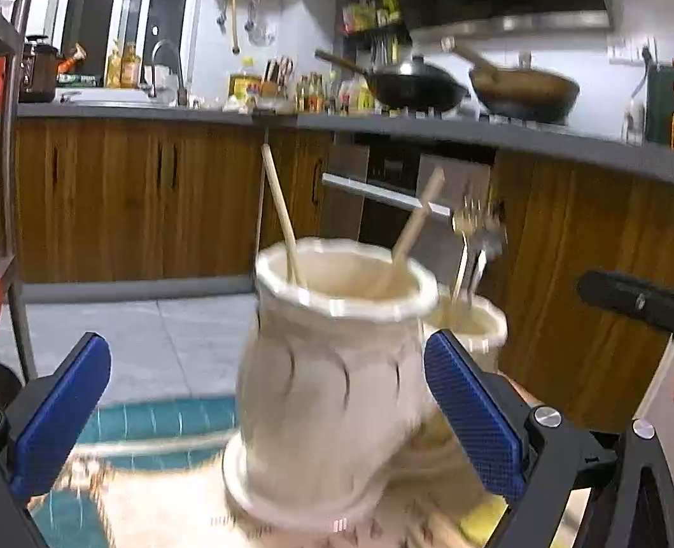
> Estimate how far from the lens the surface at 61,46 is.
Options: 33.5 inches | 54.5 inches
54.5 inches
> Give me the range from the camera to the surface at 389,468.
Options: 4.7 inches | 8.8 inches | 2.5 inches
8.8 inches
> Which of these two is further from the camera: the surface at 102,266, the surface at 282,259?
Options: the surface at 102,266 | the surface at 282,259
the surface at 102,266
> Report the depth value at the surface at 153,336.
Options: 49.9 inches | 85.3 inches
49.9 inches
> What's the depth to the surface at 198,516?
Options: 7.4 inches | 15.9 inches
7.4 inches
> Is the surface at 28,104 less than 30 inches away from where the picture was taken?
Options: No | Yes
No
> Work out how far the surface at 282,259 is from the surface at 28,104.
Options: 13.5 inches | 27.2 inches | 54.9 inches
54.9 inches
